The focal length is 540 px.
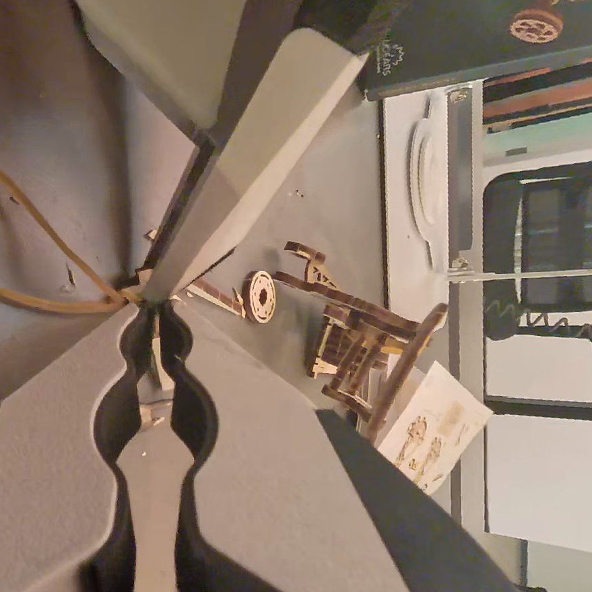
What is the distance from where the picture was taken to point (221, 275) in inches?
7.97

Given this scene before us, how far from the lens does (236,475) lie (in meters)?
0.079

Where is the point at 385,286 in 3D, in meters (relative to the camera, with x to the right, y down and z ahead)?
(0.052, -0.003, 0.378)

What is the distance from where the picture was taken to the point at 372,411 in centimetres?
21.1

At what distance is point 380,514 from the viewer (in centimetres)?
7.8

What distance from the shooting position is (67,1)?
140 millimetres

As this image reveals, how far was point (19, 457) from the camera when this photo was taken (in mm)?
74

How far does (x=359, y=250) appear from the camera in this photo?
33.7cm

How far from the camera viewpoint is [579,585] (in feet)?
17.123

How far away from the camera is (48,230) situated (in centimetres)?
12.2
